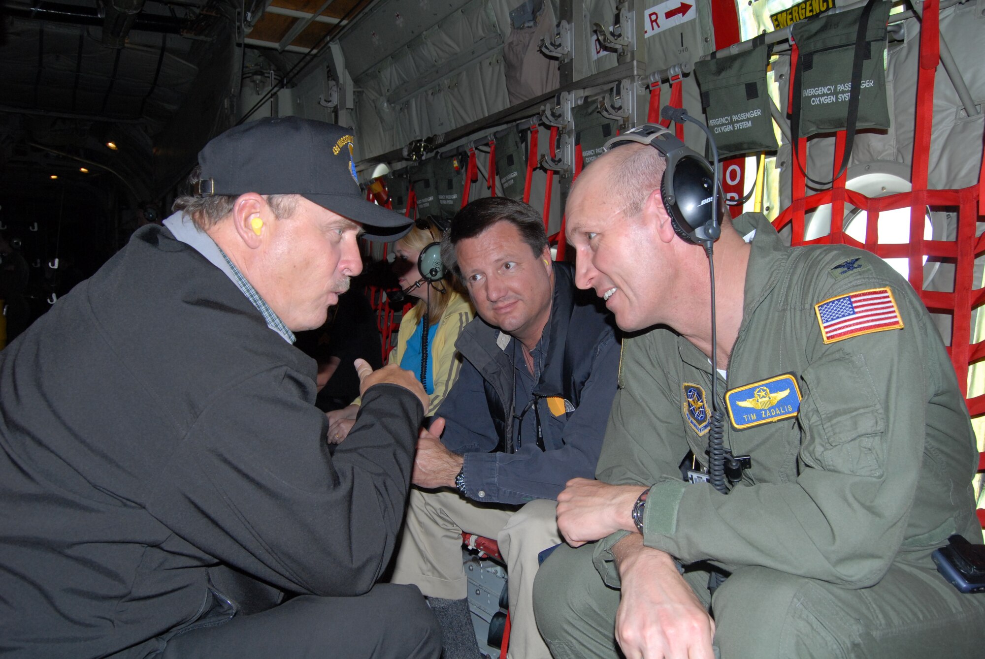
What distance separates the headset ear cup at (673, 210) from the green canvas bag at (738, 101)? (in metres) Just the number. 0.743
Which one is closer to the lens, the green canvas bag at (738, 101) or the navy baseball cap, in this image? navy baseball cap
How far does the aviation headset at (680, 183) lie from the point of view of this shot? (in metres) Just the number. 1.008
